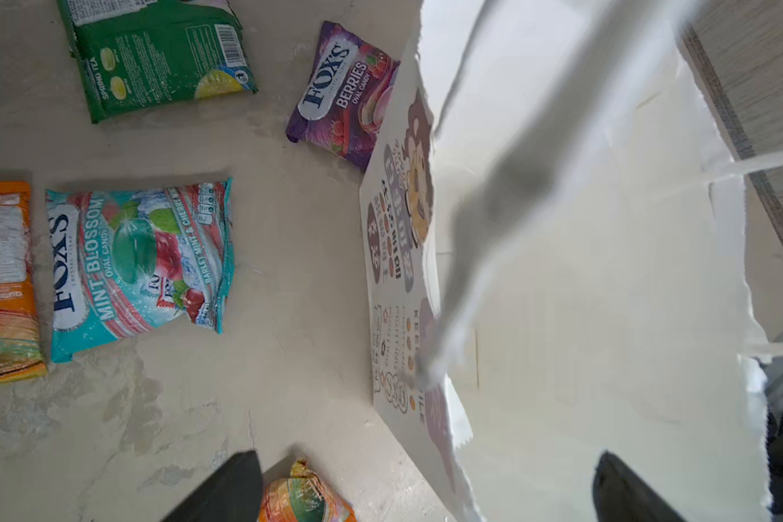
**Question:** How close are the fingertips to the green packet seen at (153,29), distance-wise? No need to be exact.
**Answer:** About 425 millimeters.

**Question:** Operator question: how far should I jog the arm left/right and up/down to center on the purple packet seen at (338,117)? No need to be exact.
**Answer:** Left 80 millimeters, up 35 millimeters.

**Question:** How far away is the teal packet seen at (141,246) from the hand's fingertips? No need to be exact.
**Answer:** About 318 millimeters.

**Question:** How far is the purple packet seen at (338,117) from me, looking through this camera? No need to be exact.
**Answer:** About 376 millimeters.

